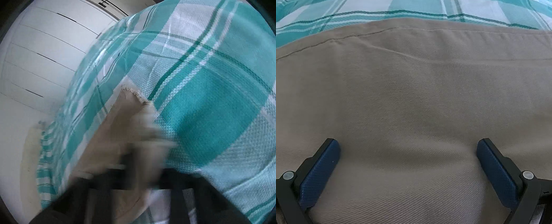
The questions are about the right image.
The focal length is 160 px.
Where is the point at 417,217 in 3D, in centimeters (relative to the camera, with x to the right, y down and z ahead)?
(0.2, 5.5, 7.2)

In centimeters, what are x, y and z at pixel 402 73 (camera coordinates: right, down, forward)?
(-0.9, -3.0, 12.5)

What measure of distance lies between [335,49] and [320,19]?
0.347ft

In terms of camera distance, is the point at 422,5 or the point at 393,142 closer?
the point at 393,142

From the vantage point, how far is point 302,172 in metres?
0.066

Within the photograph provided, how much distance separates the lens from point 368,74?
123 mm

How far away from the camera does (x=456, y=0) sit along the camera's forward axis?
0.657ft

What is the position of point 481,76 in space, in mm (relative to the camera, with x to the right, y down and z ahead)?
(58, -29, 128)

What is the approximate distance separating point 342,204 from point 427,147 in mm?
61

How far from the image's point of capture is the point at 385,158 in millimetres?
97

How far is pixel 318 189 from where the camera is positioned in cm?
7.1

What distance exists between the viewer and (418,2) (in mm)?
192

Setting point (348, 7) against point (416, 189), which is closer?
point (416, 189)

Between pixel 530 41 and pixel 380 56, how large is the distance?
0.178 metres

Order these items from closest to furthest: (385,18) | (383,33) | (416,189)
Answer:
(416,189)
(383,33)
(385,18)

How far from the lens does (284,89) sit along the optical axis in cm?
11.9

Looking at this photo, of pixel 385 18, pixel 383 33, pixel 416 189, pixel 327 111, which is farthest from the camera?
pixel 385 18

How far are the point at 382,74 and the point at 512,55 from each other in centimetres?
13.0

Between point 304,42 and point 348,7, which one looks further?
point 348,7

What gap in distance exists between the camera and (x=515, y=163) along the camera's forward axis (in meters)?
0.092

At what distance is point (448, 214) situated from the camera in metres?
0.073

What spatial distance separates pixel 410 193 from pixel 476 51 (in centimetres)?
13.2
